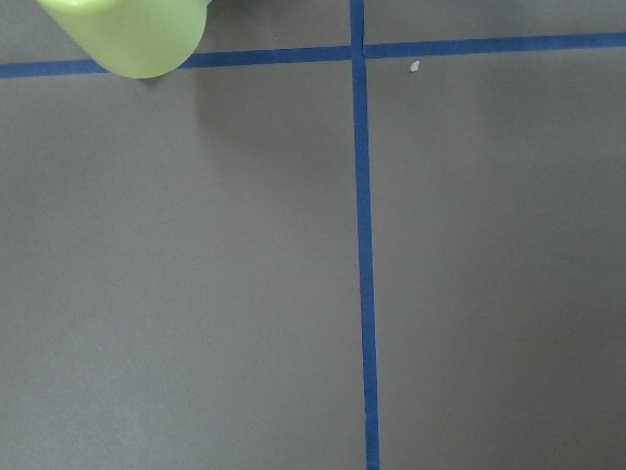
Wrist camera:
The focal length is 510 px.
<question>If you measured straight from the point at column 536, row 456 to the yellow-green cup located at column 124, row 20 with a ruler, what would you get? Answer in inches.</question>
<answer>15.4 inches</answer>
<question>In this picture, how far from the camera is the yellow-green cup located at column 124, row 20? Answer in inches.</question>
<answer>8.6 inches</answer>
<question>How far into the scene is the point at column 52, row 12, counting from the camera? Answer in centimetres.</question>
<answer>21.1 centimetres</answer>
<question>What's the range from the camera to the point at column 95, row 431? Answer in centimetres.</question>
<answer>37.9 centimetres</answer>
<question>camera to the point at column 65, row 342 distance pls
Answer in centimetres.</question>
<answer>37.4 centimetres</answer>
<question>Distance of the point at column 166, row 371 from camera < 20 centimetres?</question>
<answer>no</answer>
